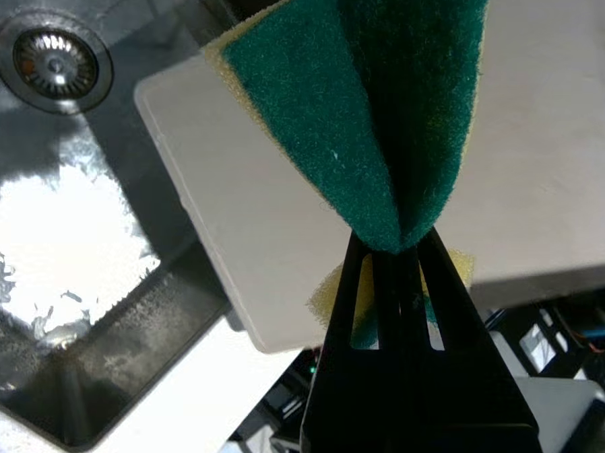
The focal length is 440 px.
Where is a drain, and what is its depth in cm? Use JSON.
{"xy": [51, 56], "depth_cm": 51.4}
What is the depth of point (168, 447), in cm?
40.7
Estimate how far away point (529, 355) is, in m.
0.646
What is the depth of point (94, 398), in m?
0.436
